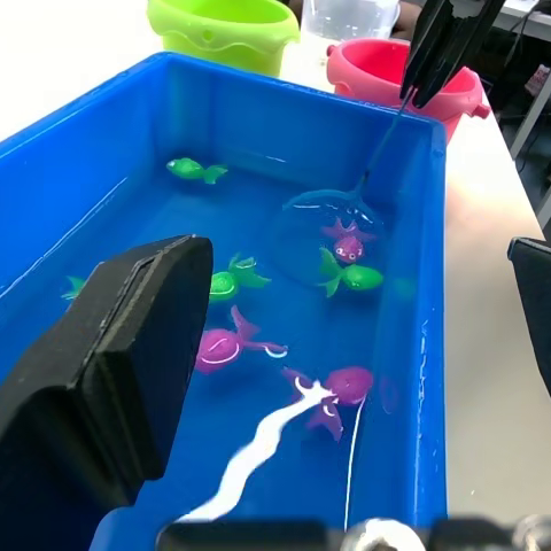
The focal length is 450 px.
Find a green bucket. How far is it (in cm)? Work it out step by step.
Location: (243, 35)
Edges: (162, 37), (297, 37)
Size in the image = 297 − 162 = 135 px
Physical size ≈ 10.0 cm
Distance from the camera = focal length × physical size / size in the image = 450 × 10.0 / 135 = 33.3 cm
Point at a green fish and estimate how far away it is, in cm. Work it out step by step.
Location: (188, 169)
Edges: (166, 163), (220, 176)
Size in the image = √((220 − 166)² + (176 − 163)²) = 56 px
Physical size ≈ 3.7 cm
Distance from the camera = focal length × physical size / size in the image = 450 × 3.7 / 56 = 29.7 cm
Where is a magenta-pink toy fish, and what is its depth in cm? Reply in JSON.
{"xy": [220, 344], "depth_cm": 19.9}
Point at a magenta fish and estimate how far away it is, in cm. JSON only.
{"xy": [349, 247], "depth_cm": 26.7}
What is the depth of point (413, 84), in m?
0.268
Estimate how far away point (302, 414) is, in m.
0.187
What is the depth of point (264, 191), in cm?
30.6
